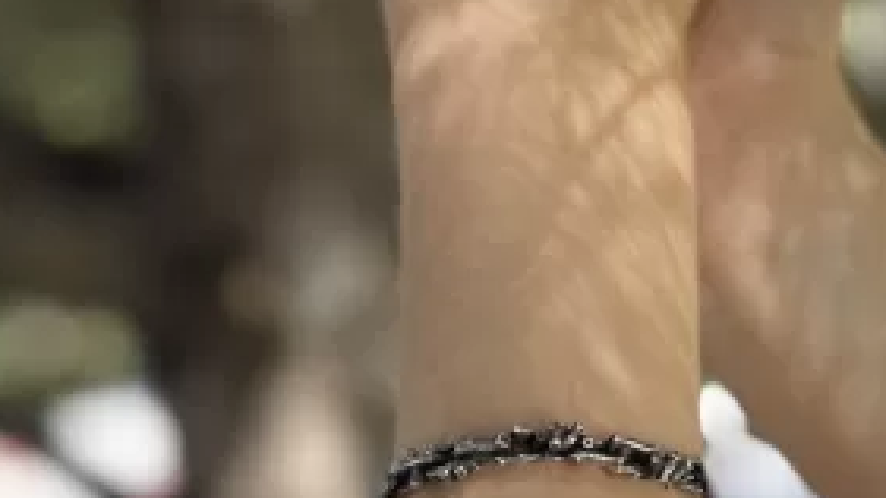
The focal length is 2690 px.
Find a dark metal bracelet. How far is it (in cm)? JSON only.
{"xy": [537, 452], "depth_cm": 50.8}
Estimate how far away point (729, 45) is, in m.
0.637
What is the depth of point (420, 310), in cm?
53.4
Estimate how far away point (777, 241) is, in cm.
62.1
